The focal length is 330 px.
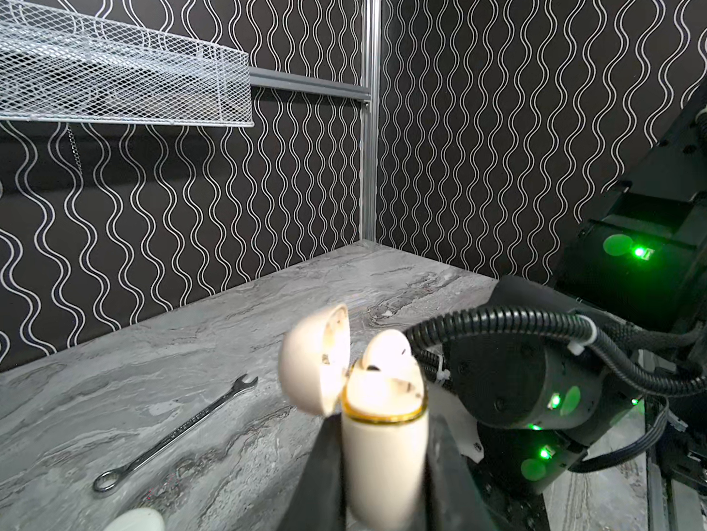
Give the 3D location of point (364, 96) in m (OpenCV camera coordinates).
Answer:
(0.035, -0.442, 0.887)

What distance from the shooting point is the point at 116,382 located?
1.556 feet

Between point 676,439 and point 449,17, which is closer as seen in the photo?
point 676,439

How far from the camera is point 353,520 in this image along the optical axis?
0.065 m

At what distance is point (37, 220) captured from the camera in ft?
1.700

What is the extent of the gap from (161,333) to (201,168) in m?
0.290

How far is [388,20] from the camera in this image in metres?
0.828

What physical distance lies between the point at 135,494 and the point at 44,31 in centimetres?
51.4

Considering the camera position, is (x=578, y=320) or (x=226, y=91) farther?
(x=226, y=91)

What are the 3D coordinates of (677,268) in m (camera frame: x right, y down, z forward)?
(0.168, 0.002, 0.150)

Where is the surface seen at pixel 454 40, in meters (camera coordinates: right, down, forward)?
(0.239, -0.493, 0.717)

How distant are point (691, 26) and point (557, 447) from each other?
67.4 centimetres

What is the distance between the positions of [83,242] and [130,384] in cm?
24.1

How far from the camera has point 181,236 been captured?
2.177 ft

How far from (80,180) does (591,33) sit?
0.896 metres

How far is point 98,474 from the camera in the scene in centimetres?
36.0

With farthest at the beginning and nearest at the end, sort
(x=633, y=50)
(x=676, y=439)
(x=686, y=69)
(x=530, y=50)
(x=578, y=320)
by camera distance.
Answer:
1. (x=530, y=50)
2. (x=633, y=50)
3. (x=686, y=69)
4. (x=676, y=439)
5. (x=578, y=320)

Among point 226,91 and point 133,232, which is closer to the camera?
point 226,91

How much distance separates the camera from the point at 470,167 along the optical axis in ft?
2.532

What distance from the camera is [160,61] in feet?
1.703

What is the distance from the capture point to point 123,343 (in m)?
0.553

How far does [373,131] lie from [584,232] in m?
0.830

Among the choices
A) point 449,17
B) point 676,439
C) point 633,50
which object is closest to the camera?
point 676,439
